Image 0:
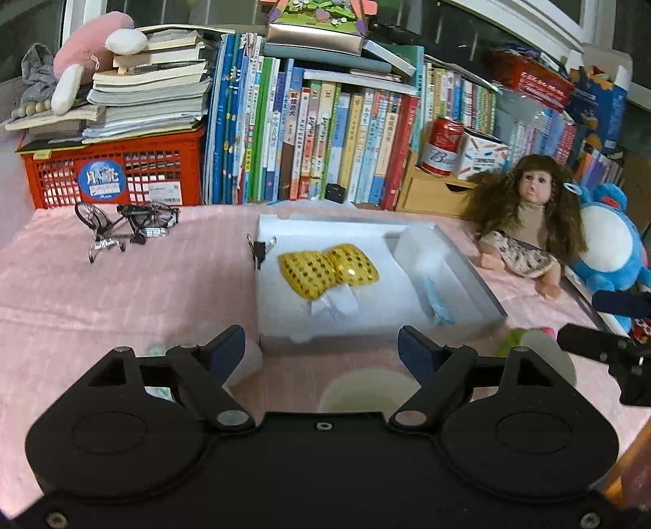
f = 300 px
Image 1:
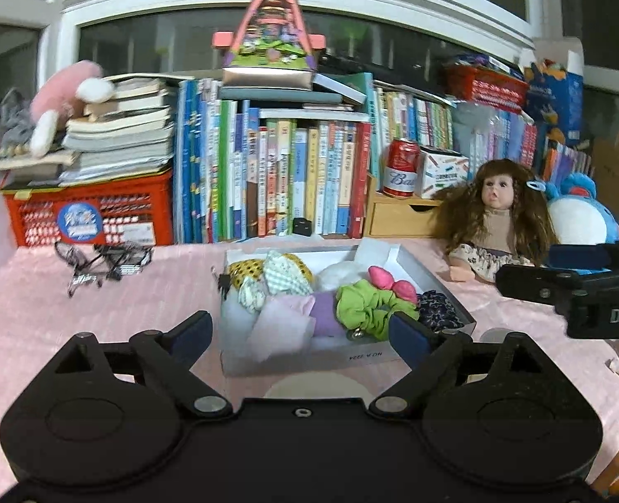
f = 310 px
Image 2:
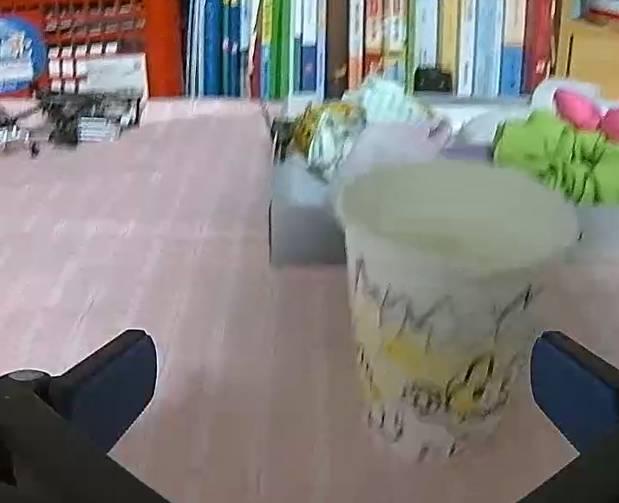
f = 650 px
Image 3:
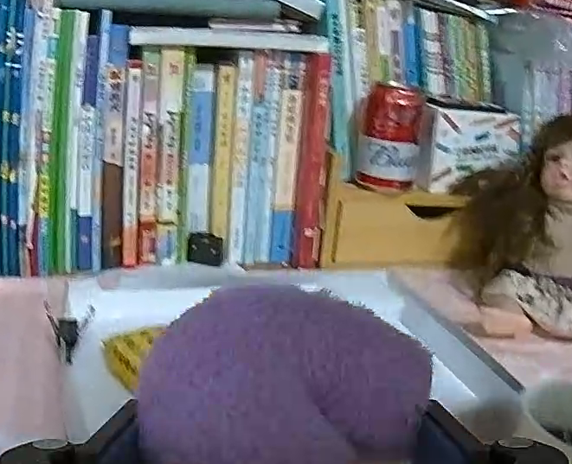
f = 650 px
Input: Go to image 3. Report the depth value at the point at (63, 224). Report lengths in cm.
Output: 61.4 cm
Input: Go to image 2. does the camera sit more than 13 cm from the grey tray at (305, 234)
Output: Yes
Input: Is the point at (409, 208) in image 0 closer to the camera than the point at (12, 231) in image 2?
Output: No
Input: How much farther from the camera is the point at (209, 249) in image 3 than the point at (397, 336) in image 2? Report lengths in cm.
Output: 49.8 cm
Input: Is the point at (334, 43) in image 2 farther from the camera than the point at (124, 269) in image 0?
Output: Yes
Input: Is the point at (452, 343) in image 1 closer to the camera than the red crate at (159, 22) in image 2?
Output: Yes
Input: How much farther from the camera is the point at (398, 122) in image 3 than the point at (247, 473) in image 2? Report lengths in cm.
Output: 44.2 cm
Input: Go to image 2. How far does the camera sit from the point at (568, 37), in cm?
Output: 58.0 cm
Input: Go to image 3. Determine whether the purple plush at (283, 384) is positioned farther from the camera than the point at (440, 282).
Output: No
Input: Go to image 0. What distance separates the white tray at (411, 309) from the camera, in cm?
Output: 35.8 cm
